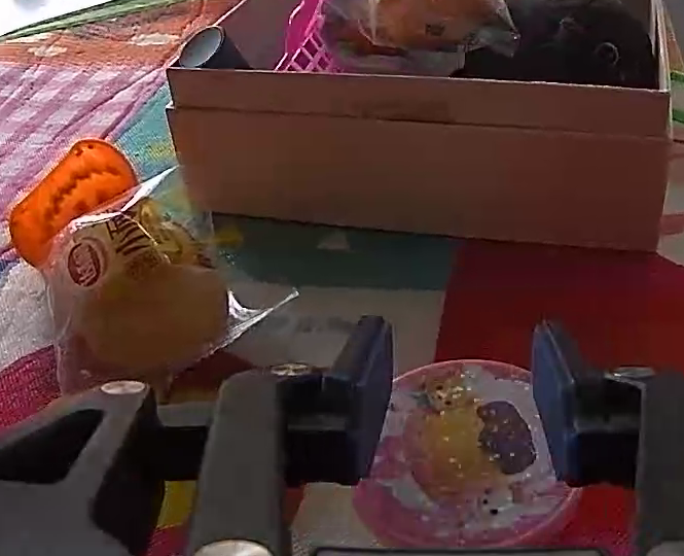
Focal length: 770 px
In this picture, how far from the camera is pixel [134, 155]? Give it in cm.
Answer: Approximately 38.4 centimeters.
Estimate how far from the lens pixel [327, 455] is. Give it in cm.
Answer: 10.1 centimeters or so.
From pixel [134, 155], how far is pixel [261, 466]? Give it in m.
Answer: 0.330 meters
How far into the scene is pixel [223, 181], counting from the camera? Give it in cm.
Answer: About 32.0 centimeters from the camera.
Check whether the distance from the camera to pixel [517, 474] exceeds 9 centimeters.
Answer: yes
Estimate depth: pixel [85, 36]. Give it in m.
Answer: It's about 0.533 meters away.
